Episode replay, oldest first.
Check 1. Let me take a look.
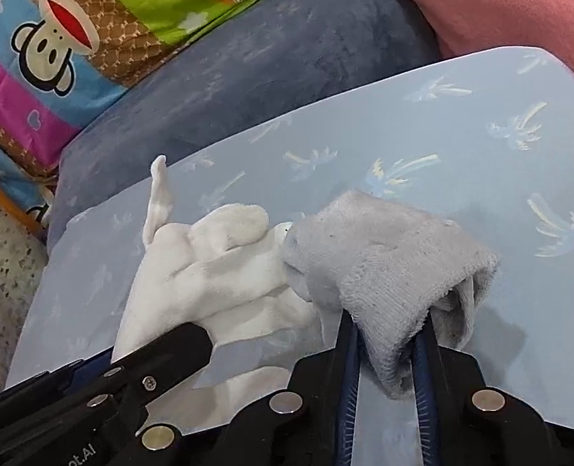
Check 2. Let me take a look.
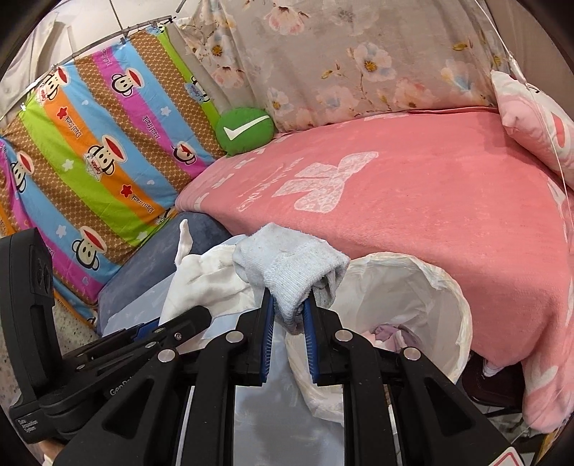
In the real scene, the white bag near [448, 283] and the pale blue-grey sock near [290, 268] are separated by 0.250 m, point to point.
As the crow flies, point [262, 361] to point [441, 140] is 0.633 m.
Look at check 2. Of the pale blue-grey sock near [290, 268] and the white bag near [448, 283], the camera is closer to the pale blue-grey sock.
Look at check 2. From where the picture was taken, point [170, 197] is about 1.087 m away.
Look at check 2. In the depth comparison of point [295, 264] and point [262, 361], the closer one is point [262, 361].
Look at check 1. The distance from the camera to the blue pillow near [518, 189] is 0.217 m.
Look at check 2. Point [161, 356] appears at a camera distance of 0.062 m.
